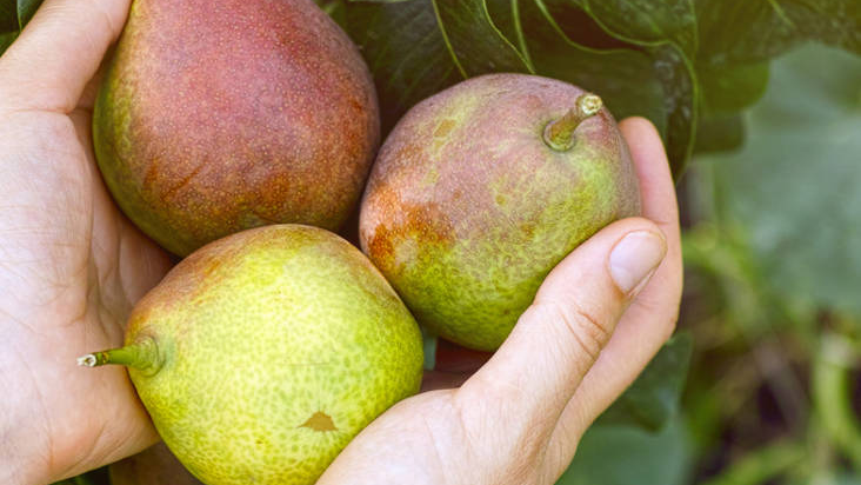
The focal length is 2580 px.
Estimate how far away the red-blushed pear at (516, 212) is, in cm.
56.9
